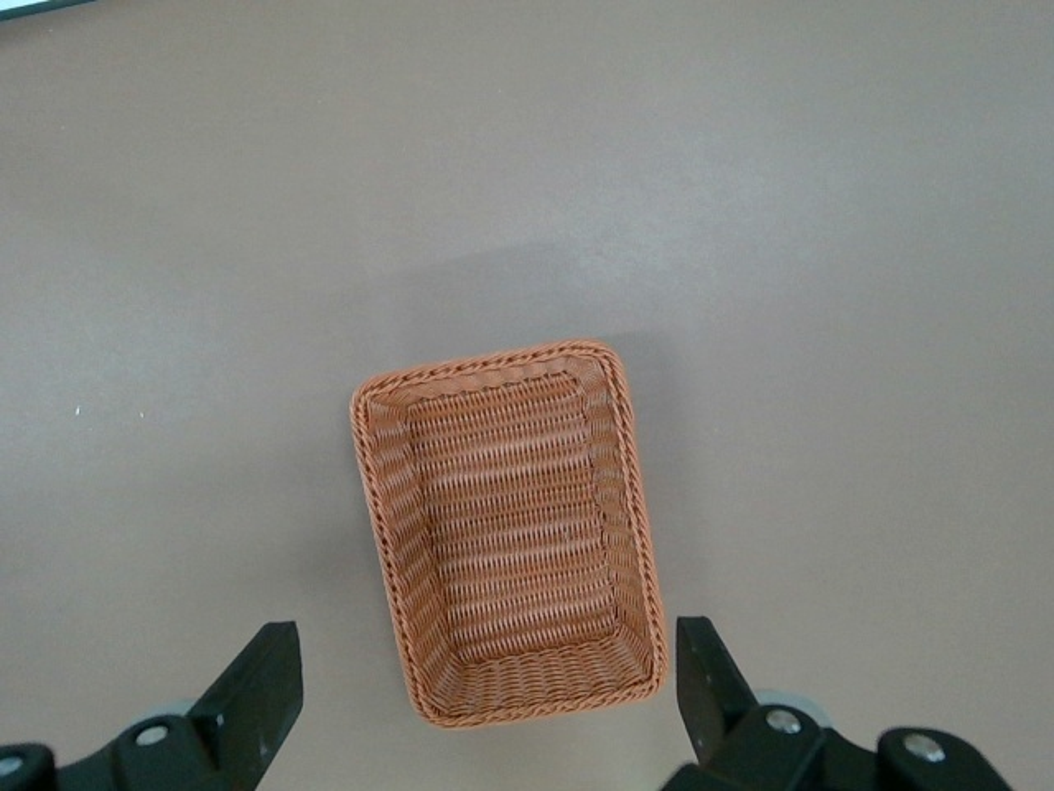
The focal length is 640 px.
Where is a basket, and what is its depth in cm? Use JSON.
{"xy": [499, 468], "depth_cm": 62.2}
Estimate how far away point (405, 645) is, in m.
0.593
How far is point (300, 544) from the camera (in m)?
0.640
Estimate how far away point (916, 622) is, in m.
0.633
